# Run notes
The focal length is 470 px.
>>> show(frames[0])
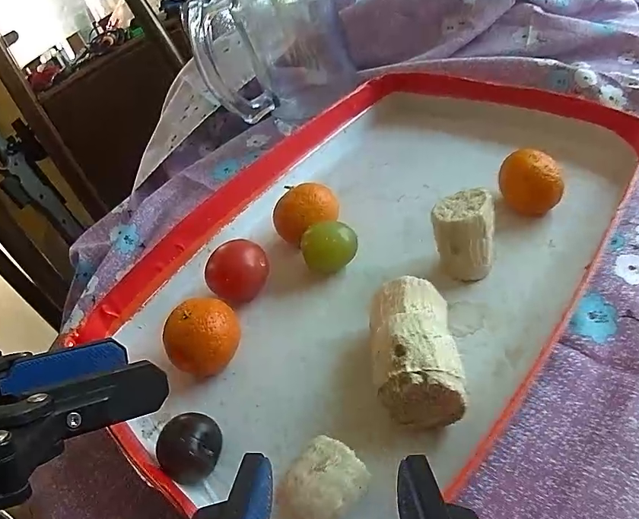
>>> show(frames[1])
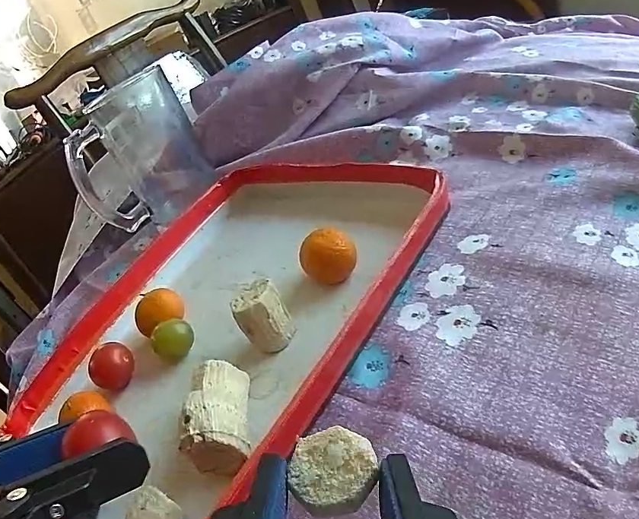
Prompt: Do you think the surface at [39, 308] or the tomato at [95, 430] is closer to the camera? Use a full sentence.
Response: When the surface at [39, 308] and the tomato at [95, 430] are compared by distance to the camera, the closer is the tomato at [95, 430].

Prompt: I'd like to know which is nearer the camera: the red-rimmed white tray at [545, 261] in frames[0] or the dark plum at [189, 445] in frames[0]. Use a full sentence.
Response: Between the dark plum at [189, 445] in frames[0] and the red-rimmed white tray at [545, 261] in frames[0], the nearer to the camera turns out to be the dark plum.

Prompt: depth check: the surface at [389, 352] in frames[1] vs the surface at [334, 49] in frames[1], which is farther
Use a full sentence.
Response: Measured from the camera, the farther of the surface at [389, 352] in frames[1] and the surface at [334, 49] in frames[1] is the surface at [334, 49] in frames[1].

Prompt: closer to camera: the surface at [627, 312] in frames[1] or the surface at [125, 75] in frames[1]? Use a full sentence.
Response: For the surface at [627, 312] in frames[1] versus the surface at [125, 75] in frames[1], closer to the camera is the surface at [627, 312] in frames[1].

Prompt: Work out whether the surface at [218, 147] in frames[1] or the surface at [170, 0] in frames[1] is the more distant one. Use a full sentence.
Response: Of the surface at [218, 147] in frames[1] and the surface at [170, 0] in frames[1], the one with the larger depth is the surface at [170, 0] in frames[1].

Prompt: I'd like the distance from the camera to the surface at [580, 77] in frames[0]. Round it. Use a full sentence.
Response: From where the picture was taken, the surface at [580, 77] in frames[0] is about 0.30 metres away.

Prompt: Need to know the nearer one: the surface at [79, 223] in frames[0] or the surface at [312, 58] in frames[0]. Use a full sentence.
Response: Of the surface at [79, 223] in frames[0] and the surface at [312, 58] in frames[0], the one in front from the camera's view is the surface at [312, 58] in frames[0].

